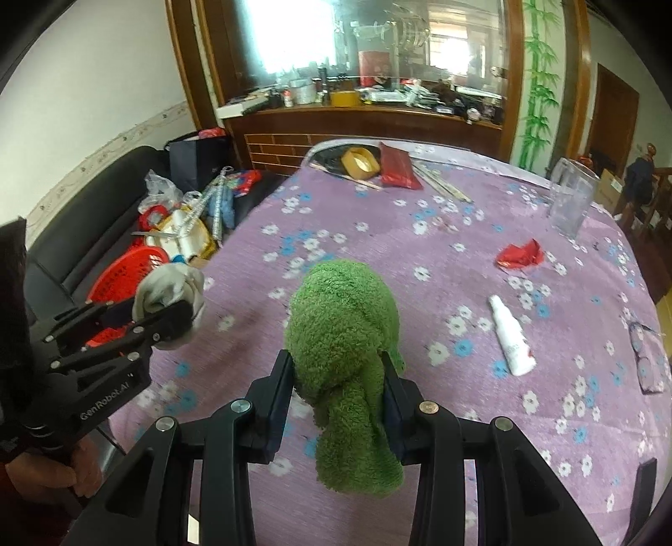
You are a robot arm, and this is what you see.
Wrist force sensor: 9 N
What's the distance from my viewpoint to the fuzzy green towel at (342,336)? No need to be exact. 0.10 metres
Looking at this photo, is the point at (152,109) or the point at (176,306) farther from where the picture was taken? the point at (152,109)
distance camera the point at (476,107)
No need to be exact. 0.56 metres
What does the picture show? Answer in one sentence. Black gripper jaws hold a bunched-up fuzzy cloth over a cluttered table with a patterned tablecloth, while another gripper is held by a hand at the left.
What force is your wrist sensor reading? My wrist force sensor reads 9 N.
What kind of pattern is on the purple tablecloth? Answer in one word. Floral
Give the depth of the point at (465,138) relative to the camera. No need to be exact. 0.64 metres
